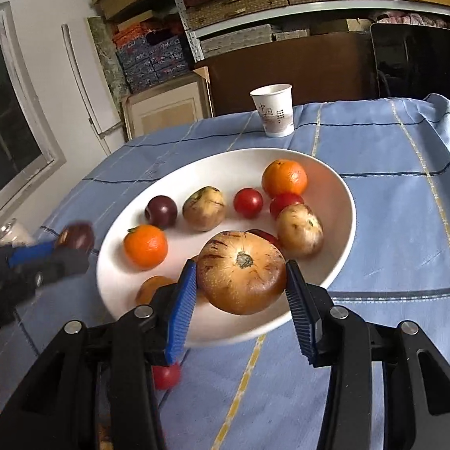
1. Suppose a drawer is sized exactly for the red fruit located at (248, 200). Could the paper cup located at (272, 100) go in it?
No
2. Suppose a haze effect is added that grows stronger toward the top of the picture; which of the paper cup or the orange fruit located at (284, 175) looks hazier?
The paper cup
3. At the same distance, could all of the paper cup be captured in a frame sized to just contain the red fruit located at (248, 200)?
No
